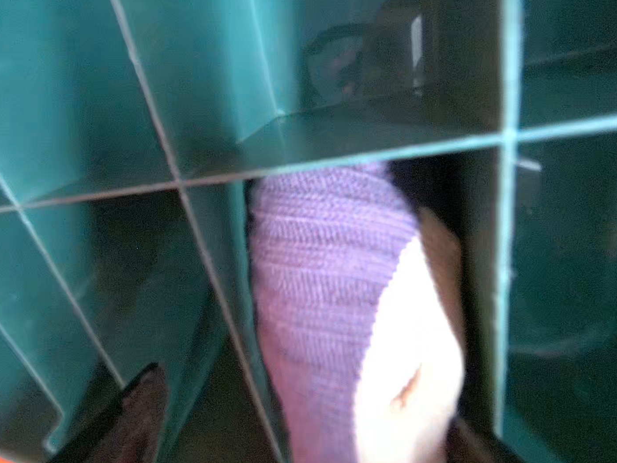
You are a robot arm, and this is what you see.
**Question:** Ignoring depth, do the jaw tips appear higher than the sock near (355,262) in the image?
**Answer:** No.

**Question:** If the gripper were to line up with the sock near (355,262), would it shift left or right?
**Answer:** Right.

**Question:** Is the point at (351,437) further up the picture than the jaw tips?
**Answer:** No.

